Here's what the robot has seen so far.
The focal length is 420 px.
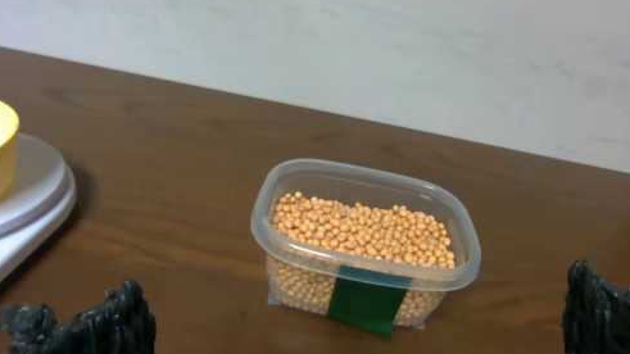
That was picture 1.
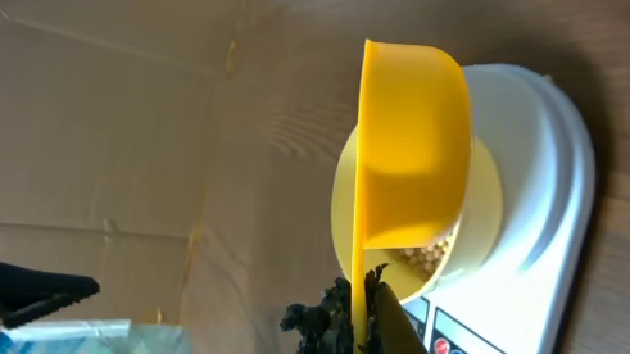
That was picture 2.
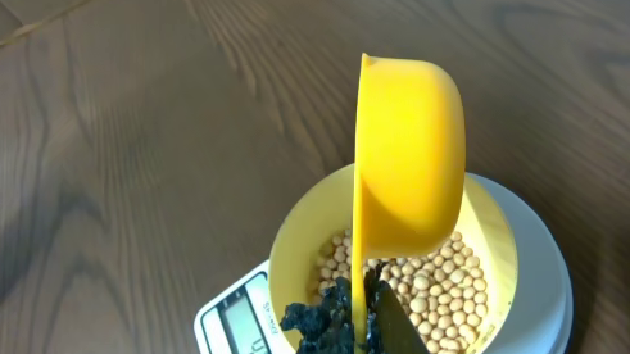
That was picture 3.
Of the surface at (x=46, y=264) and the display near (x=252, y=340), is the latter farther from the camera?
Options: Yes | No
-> No
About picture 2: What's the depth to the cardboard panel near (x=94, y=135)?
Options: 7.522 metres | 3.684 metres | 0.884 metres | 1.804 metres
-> 0.884 metres
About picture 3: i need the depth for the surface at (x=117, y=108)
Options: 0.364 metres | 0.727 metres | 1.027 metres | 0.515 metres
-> 0.515 metres
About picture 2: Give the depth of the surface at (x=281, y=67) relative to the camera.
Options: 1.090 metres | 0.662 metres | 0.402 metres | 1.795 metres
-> 0.662 metres
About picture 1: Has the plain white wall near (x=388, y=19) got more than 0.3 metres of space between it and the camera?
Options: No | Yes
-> Yes
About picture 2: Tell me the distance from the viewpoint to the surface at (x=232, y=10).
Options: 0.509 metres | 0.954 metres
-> 0.954 metres
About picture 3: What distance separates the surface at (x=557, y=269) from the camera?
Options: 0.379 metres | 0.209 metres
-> 0.209 metres
